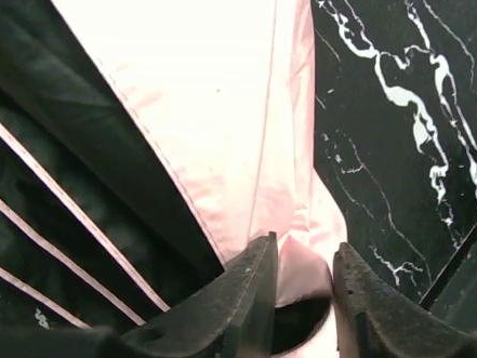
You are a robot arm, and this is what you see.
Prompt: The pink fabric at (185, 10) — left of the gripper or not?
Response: Yep

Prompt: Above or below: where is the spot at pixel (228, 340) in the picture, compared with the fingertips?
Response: Below

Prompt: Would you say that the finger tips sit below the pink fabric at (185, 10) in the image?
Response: Yep

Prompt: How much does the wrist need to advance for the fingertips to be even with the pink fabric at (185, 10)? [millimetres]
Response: 58mm

